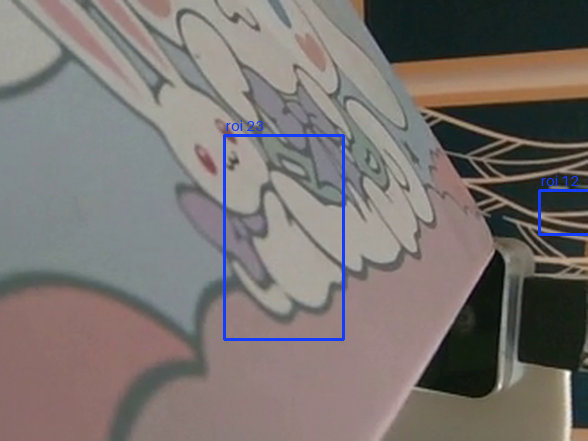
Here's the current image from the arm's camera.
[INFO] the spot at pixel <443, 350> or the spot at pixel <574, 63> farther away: the spot at pixel <574, 63>
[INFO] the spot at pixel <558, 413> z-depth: 197 mm
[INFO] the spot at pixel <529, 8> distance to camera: 670 mm
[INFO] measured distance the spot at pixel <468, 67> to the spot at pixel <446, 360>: 529 mm
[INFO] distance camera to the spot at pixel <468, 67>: 681 mm
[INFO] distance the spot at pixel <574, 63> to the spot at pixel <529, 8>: 63 mm
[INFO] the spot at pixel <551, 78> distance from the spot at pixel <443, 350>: 534 mm
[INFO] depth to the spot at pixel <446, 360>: 196 mm
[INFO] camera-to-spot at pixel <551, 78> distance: 672 mm
